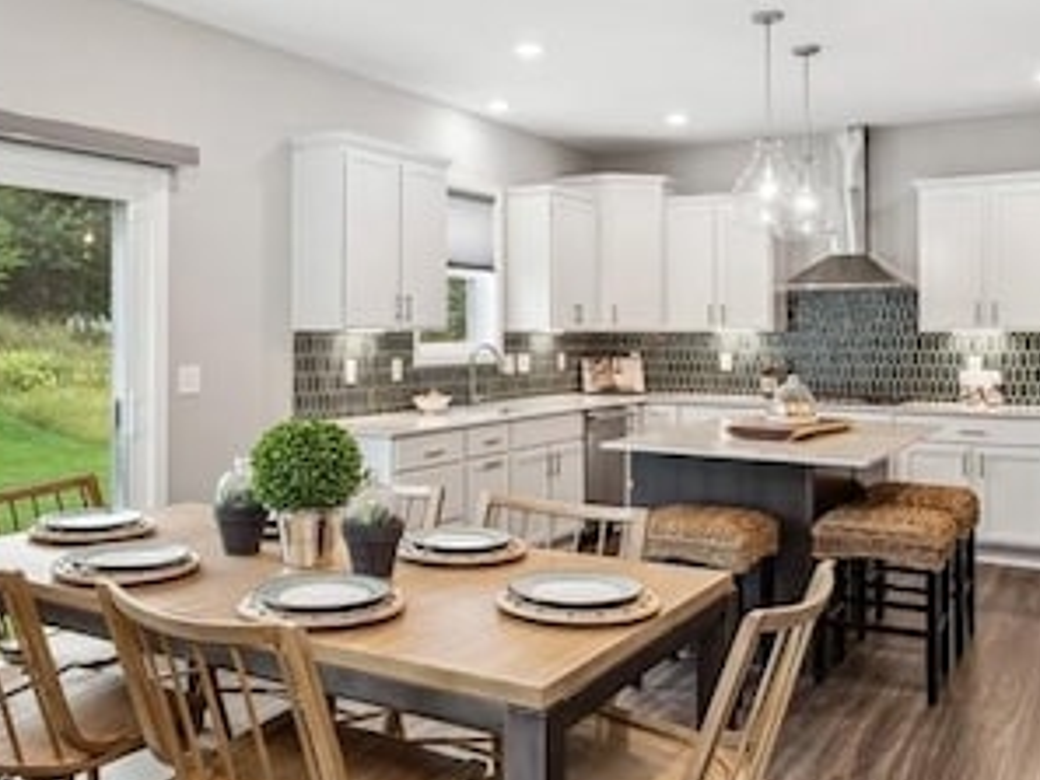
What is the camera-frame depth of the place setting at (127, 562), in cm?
262.9
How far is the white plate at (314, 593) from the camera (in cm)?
234.2
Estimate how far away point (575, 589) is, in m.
2.365
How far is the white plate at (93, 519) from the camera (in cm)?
310.7
